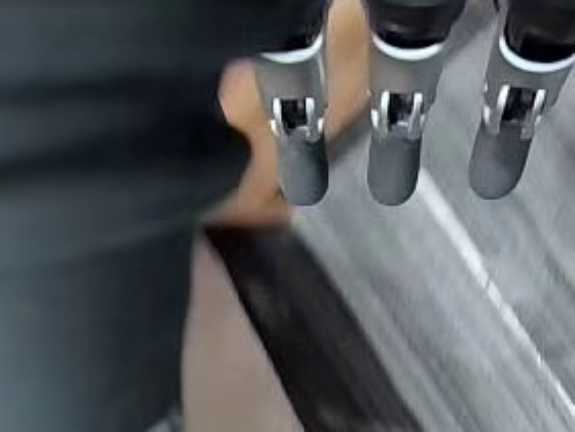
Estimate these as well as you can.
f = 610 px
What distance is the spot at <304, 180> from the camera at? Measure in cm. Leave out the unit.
17.5
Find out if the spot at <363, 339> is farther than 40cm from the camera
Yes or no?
Yes
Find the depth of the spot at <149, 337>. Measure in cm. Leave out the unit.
6.6
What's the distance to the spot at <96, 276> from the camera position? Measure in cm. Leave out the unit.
6.0
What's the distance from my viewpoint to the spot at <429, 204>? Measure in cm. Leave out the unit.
72.7
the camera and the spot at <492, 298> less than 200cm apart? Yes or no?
Yes
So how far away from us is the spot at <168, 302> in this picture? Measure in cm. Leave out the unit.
6.7
